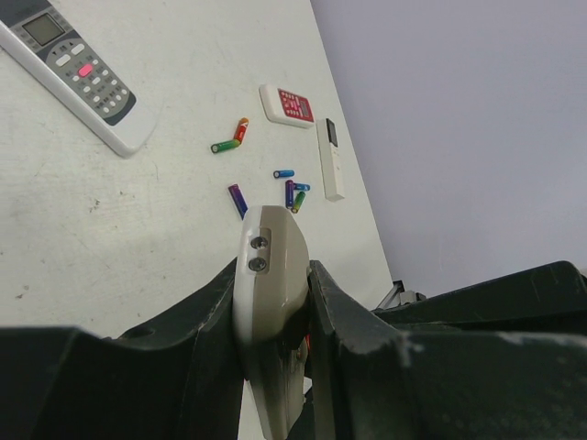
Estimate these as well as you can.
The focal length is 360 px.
Input: What's the camera-distance offset of the spot at (389, 247) beyond the spot at (261, 350)? Round it.
Output: 74 centimeters
Input: Compared with the spot at (71, 24), is the remote control at (270, 246) closer to the camera? (Y/N)
Output: Y
Input: How far apart, point to point, are the remote control at (270, 246) and the spot at (46, 313)? Round it.
Output: 20 centimeters
Input: At what distance from the camera does the spot at (46, 313) appear? Round it.
Output: 23 centimeters
Input: please estimate depth for the spot at (376, 71)
Round it.
Output: 79 centimeters
Input: Measure the straight-line distance from the spot at (292, 115) to the spot at (71, 24). Round it.
Output: 32 centimeters
